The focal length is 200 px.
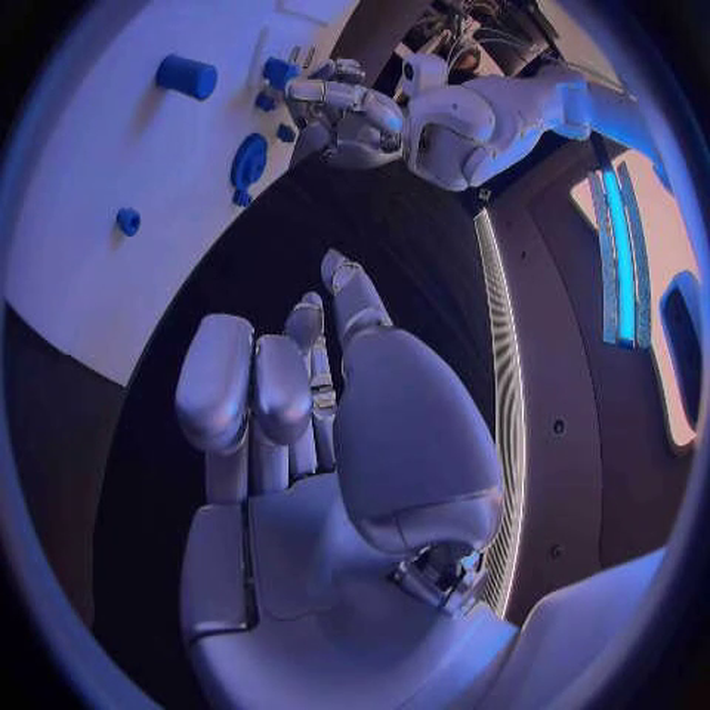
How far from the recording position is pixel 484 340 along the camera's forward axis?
1.473 metres

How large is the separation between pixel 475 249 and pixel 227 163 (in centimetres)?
256.4

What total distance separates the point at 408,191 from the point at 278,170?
138.5 centimetres

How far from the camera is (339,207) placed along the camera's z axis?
0.839 meters

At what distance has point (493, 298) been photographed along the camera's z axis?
1714 mm

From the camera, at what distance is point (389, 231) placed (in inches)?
40.34

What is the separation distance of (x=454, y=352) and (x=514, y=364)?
28.63 inches

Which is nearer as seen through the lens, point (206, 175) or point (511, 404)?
point (206, 175)

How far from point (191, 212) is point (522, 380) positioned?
1.882m

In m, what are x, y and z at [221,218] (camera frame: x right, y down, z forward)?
(-0.173, -0.146, 0.209)

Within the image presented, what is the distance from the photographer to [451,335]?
117.1cm

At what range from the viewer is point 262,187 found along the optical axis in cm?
27.0

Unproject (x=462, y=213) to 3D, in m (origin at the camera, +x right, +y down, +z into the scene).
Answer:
(1.409, -1.428, 2.043)

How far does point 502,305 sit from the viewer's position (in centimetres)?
159.3

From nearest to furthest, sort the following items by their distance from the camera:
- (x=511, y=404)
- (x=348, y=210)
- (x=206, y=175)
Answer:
(x=206, y=175), (x=348, y=210), (x=511, y=404)

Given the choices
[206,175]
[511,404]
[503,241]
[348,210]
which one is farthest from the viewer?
[503,241]

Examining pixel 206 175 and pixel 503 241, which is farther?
pixel 503 241

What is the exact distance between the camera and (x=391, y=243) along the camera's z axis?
1.006 m

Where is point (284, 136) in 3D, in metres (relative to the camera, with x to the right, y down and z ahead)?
(-0.094, -0.249, 0.209)

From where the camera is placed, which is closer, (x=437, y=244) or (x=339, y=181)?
(x=339, y=181)

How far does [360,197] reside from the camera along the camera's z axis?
944mm

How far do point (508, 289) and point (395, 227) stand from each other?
140.2 cm

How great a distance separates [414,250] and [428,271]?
13.7cm
